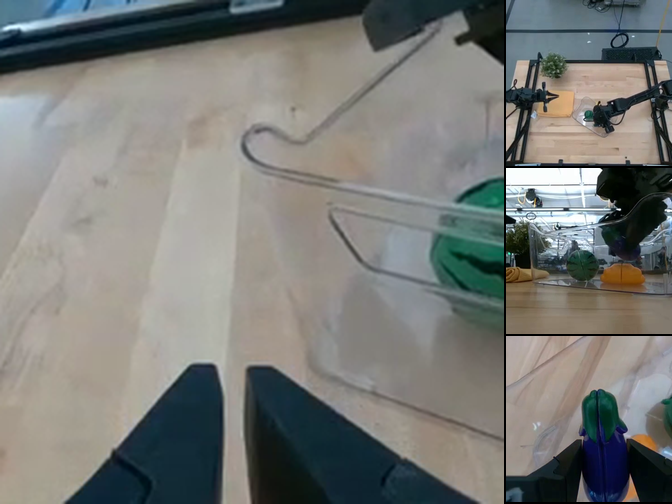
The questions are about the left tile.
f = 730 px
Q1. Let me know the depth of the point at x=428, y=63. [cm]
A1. approximately 58.0 cm

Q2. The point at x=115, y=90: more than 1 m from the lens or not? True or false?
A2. false

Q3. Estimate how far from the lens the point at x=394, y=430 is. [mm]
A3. approximately 293 mm

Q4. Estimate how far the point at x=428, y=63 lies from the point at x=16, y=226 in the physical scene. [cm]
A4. approximately 33.4 cm

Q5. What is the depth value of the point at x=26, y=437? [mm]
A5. approximately 315 mm

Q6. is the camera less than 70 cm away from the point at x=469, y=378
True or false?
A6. true

